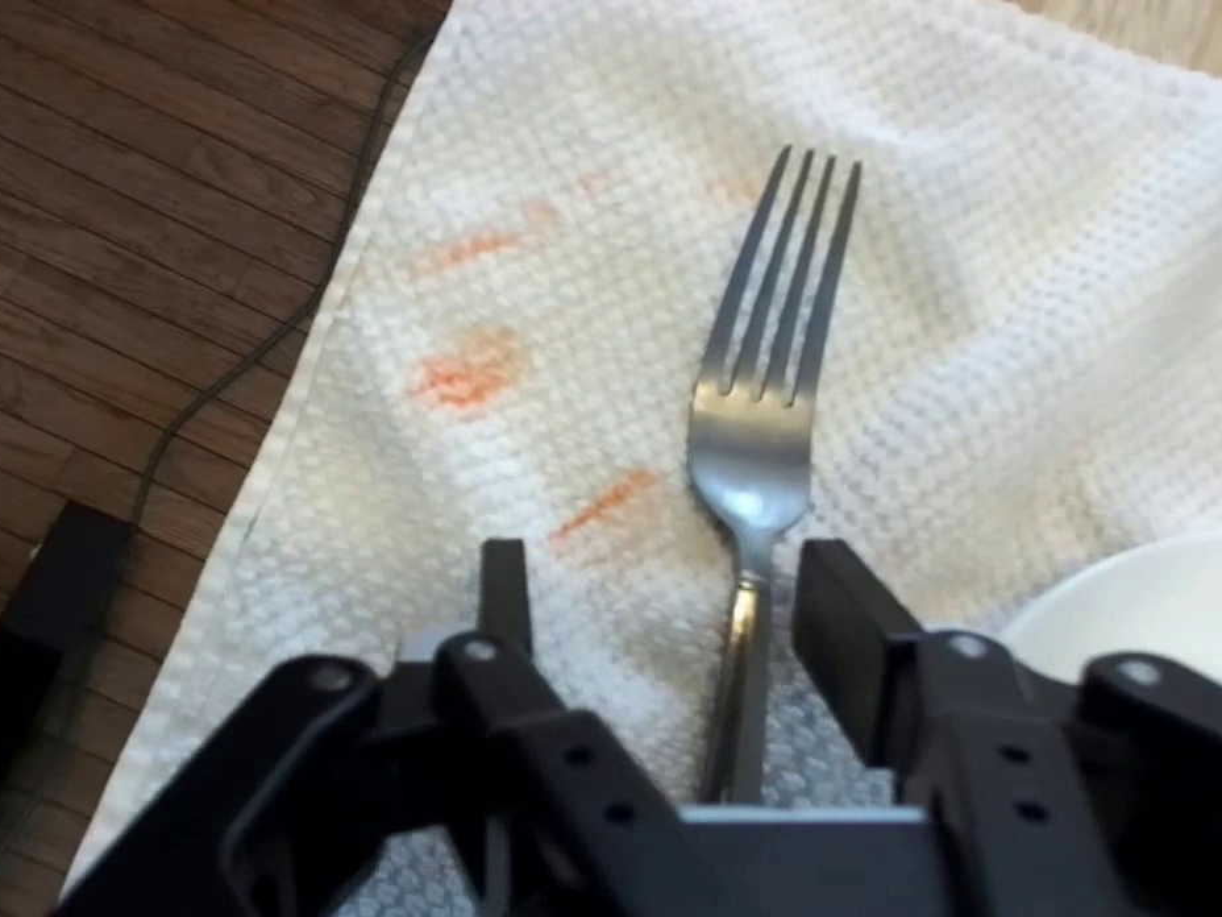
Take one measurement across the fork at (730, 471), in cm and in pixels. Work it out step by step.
Real size: about 2.5 cm
Endpoints: (688, 465), (809, 484)
Size in pixels = sqrt((809 - 688)^2 + (484 - 465)^2) = 122 px
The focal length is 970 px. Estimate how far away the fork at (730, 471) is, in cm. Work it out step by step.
Depth = focal length * real size / size in pixels = 970 * 2.5 / 122 = 19.9 cm
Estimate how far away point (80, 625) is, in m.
0.971
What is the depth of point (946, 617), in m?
0.202
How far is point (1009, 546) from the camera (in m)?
0.206
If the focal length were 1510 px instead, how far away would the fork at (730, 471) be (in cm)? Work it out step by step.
Depth = focal length * real size / size in pixels = 1510 * 2.5 / 122 = 30.9 cm
